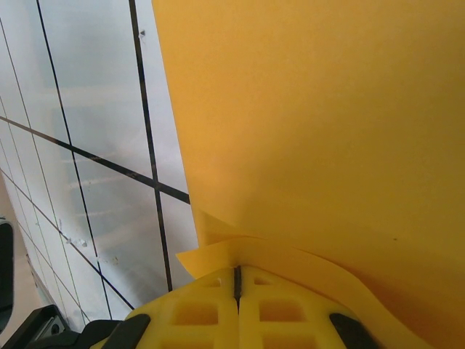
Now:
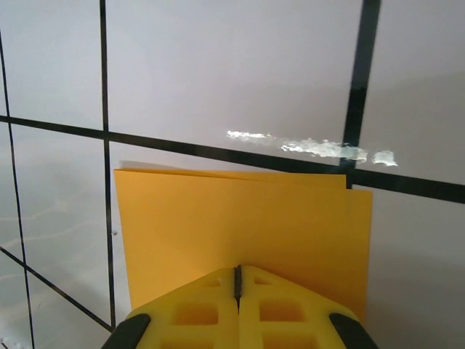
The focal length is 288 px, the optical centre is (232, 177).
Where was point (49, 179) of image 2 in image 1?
[71, 13]
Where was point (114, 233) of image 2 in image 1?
[142, 35]
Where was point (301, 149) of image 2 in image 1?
out of view
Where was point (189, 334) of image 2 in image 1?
on the gripper
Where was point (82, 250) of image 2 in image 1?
[113, 89]
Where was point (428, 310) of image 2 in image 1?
out of view
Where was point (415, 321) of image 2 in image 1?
out of view
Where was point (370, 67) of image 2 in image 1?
out of view
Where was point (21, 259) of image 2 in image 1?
[67, 142]
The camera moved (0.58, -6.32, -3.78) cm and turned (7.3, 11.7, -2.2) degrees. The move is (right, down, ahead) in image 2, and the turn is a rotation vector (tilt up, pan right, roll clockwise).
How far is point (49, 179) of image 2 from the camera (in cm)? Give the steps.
Match in image 1: (71, 13)
Lens distortion: small
Corrected for the turn = (71, 13) rotated by (-7.3, -11.7, 2.2) degrees = (5, 32)
Shift in y = 32 - 179 = -147 px
Pixels from centre = 32 - 177 = -145 px
Depth = (focal length · move down - pixels from centre · move ahead) / shift = (288 · (-6.32) - (-145) · (-3.78)) / (-147) = (-1820.16 - 548.1) / (-147) = -2368.26 / (-147) = 16.1 cm
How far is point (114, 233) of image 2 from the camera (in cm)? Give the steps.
Match in image 1: (142, 35)
Lens distortion: small
Corrected for the turn = (142, 35) rotated by (-7.3, -11.7, 2.2) degrees = (85, 64)
Shift in y = 64 - 233 = -169 px
Pixels from centre = 64 - 177 = -113 px
Depth = (focal length · move down - pixels from centre · move ahead) / shift = (288 · (-6.32) - (-113) · (-3.78)) / (-169) = (-1820.16 - 427.14) / (-169) = -2247.3 / (-169) = 13.3 cm
